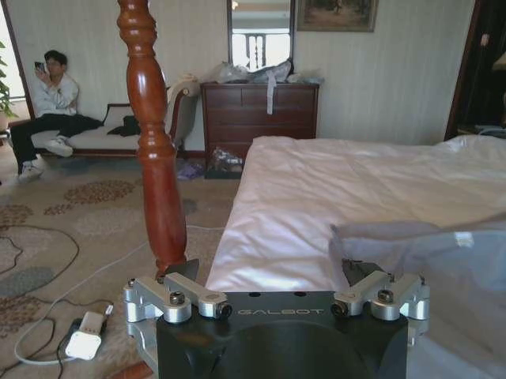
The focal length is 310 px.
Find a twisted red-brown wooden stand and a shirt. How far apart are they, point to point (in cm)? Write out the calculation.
Twisted red-brown wooden stand: pixel (164, 213), depth ≈ 74.2 cm
Shirt: pixel (53, 99), depth ≈ 337.0 cm
Difference in the image plane ≈ 225.3 cm
Depth difference = 337.0 − 74.2 = 262.8 cm
Total distance = √(difference in the image plane² + depth difference²) = √(225.3² + 262.8²) = 346.2 cm
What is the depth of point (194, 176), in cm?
308.8
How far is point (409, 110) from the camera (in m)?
3.559
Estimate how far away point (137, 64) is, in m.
0.625
